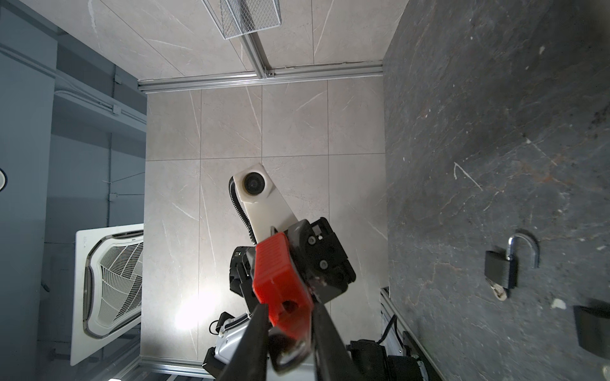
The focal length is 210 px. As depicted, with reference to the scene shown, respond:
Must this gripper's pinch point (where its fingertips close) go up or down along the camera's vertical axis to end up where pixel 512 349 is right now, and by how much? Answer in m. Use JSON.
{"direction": "down", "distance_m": 0.111}

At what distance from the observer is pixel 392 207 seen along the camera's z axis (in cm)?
60.9

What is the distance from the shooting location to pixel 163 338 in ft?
2.721

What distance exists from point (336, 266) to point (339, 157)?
630 millimetres

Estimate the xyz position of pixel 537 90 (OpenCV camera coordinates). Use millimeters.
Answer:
(235, -90, 204)

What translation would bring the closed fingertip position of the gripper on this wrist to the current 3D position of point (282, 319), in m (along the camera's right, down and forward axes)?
(-0.003, 0.006, 0.007)

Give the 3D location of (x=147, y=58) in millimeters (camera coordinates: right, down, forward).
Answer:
(-487, -421, 722)

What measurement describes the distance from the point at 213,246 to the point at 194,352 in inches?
14.89

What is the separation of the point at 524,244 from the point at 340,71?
0.720 meters

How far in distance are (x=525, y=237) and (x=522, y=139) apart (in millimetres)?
92

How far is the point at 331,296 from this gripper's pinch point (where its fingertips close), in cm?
8.0

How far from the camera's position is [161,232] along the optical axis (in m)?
0.857

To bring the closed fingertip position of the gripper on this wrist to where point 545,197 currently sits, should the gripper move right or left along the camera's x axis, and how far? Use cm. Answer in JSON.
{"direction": "right", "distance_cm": 23.6}

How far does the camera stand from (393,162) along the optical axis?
60.4cm

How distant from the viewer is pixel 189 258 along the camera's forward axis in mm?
835

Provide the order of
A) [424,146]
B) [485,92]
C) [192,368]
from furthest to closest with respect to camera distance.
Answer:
[192,368], [424,146], [485,92]

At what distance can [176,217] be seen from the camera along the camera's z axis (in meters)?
0.852

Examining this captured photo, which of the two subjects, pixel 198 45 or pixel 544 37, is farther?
pixel 198 45

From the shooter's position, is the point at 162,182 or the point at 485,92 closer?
the point at 485,92

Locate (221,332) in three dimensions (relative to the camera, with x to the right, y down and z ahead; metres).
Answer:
(-0.139, 0.262, 0.423)

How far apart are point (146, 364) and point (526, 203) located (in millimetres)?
1164

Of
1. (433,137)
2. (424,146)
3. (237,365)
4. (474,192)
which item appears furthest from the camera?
(424,146)

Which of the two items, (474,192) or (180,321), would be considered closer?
(474,192)

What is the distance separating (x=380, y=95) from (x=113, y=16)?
2.692 ft

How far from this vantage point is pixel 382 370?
41.0 centimetres

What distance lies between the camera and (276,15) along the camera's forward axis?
1.434 ft

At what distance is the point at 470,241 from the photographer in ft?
0.968
